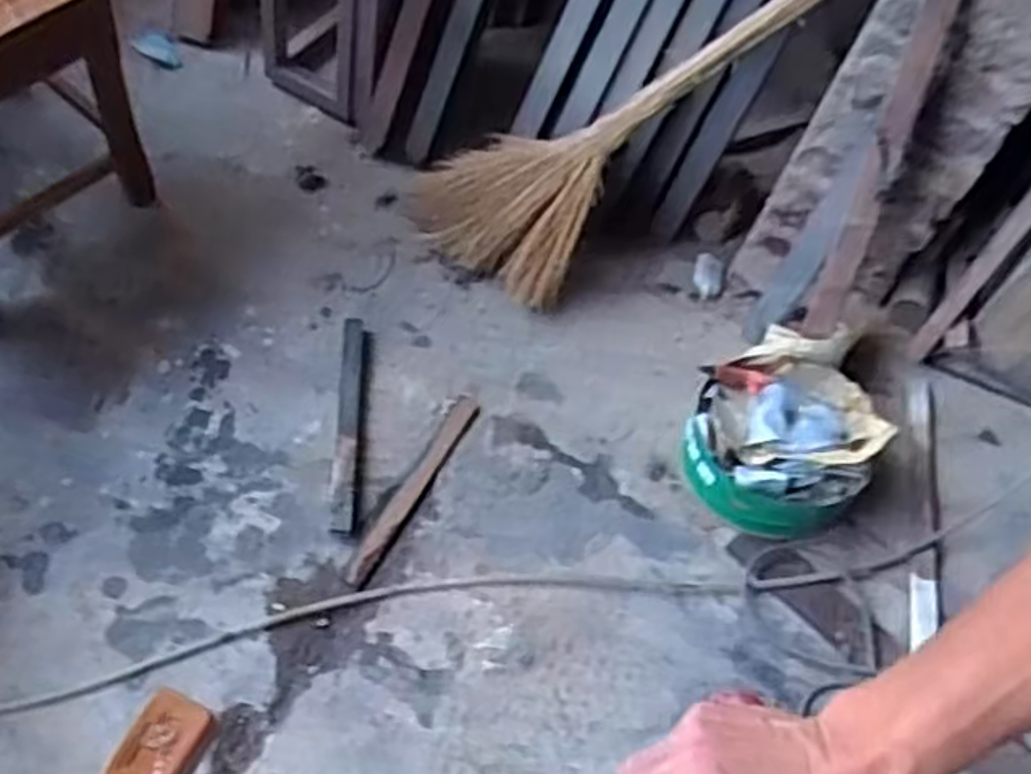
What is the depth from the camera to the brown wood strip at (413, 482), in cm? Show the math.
Opposite edges: (474, 398), (347, 584)
Actual size across the line of sight ≈ 34.4 cm
Size in pixels = √((474 - 347)² + (584 - 398)²) = 225 px
Focal length ≈ 970 px
Distance from the camera = focal length · actual size / size in pixels = 970 · 34.4 / 225 = 148.3 cm
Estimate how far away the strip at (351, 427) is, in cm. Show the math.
Opposite edges: (354, 317), (343, 536)
Actual size across the line of sight ≈ 33.9 cm
Size in pixels = √((354 - 343)² + (536 - 317)²) = 219 px
Distance from the camera = focal length · actual size / size in pixels = 970 · 33.9 / 219 = 150.2 cm
